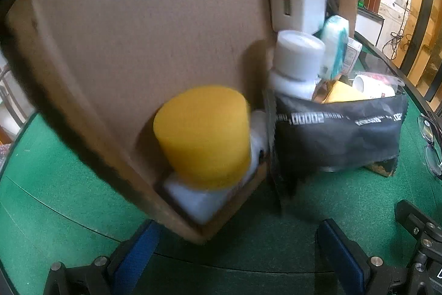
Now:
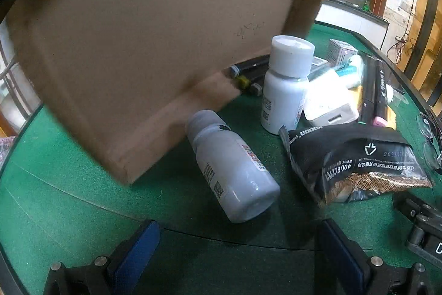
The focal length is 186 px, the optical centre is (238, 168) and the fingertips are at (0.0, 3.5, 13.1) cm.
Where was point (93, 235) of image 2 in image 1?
[88, 258]
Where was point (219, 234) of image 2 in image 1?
[215, 261]
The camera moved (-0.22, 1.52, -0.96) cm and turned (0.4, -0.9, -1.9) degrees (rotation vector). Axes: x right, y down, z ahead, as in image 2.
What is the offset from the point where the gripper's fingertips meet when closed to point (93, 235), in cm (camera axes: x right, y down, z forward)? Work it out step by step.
In image 1: (88, 258)
Lens distortion: too large to triangulate
Depth by eye ≈ 11.2 cm
Right of the camera ≈ -11.9 cm
Down from the camera ≈ 5.5 cm
Offset = (right, down, depth) - fingertips = (-11.9, 5.5, 11.2) - (0.0, 3.5, 13.1) = (-11.9, 2.0, -1.9) cm
Between the fingers? no
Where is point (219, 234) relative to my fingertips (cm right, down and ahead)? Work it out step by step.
In image 1: (215, 261)
Lens distortion: too large to triangulate
Depth by eye ≈ 11.5 cm
Right of the camera ≈ -1.2 cm
Down from the camera ≈ 4.3 cm
Offset = (right, down, depth) - fingertips = (-1.2, 4.3, 11.5) - (0.0, 3.5, 13.1) = (-1.2, 0.8, -1.6) cm
Between the fingers? yes
